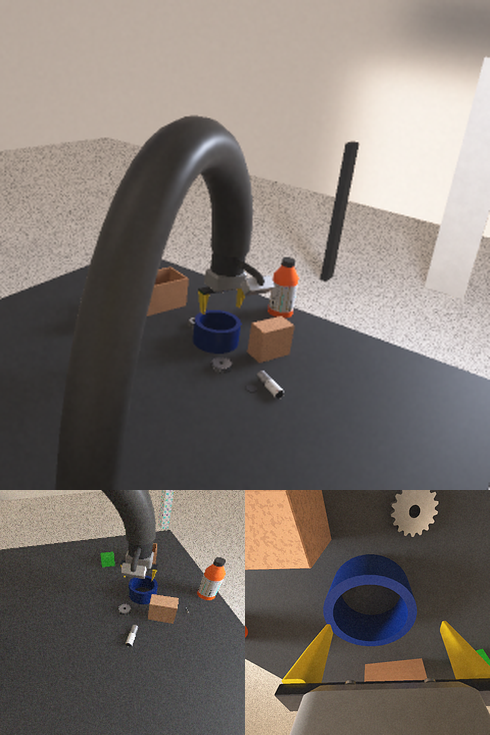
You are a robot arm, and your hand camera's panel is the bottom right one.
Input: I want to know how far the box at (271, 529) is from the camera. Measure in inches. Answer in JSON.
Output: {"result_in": 3.8}
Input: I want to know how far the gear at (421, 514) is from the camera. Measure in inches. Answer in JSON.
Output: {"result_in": 5.3}
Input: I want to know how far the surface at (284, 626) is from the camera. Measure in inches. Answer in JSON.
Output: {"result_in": 9.6}
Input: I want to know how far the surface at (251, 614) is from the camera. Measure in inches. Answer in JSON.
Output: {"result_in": 9.1}
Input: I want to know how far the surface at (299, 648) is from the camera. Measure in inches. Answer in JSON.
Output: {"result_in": 10.9}
